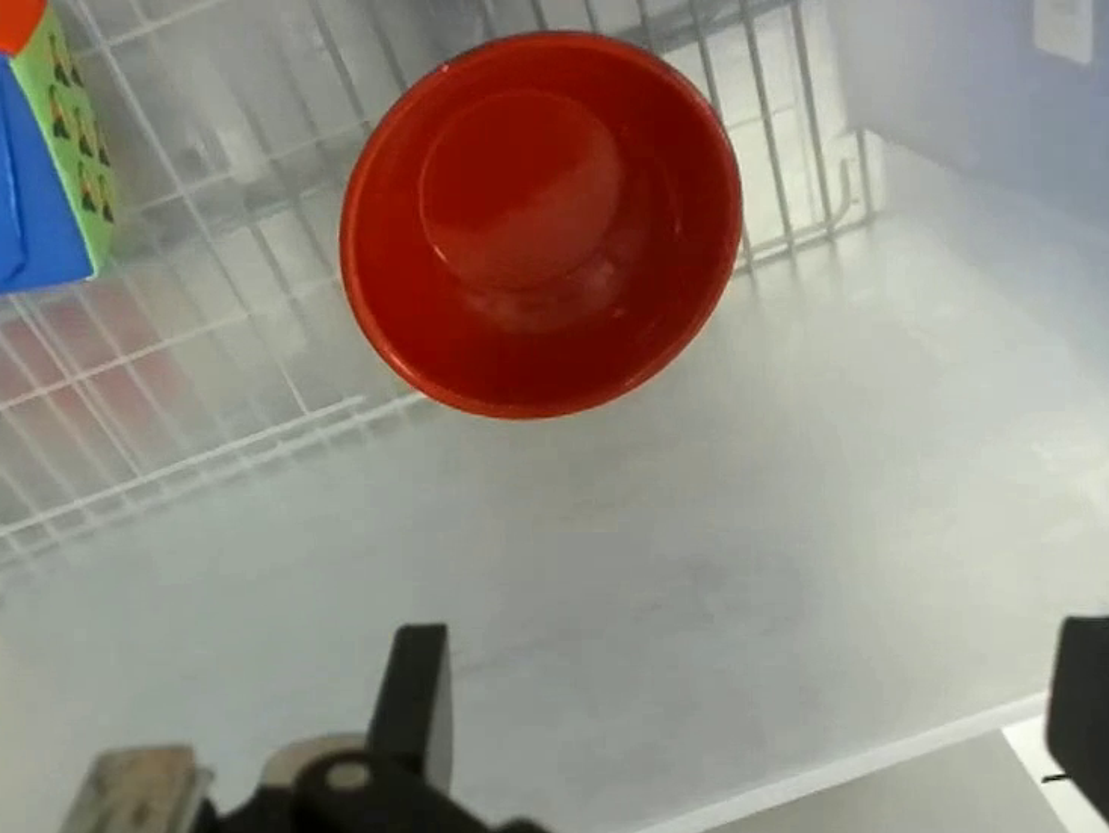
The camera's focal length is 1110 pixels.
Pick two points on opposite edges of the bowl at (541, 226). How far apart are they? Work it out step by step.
Physical span ≈ 15.8 cm
Edge pixels: (352, 309), (729, 141)
Apparent span = √((729 - 352)² + (309 - 141)²) = 413 px
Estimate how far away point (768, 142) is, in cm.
47.7
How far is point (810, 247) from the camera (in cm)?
51.2
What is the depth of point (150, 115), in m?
0.430
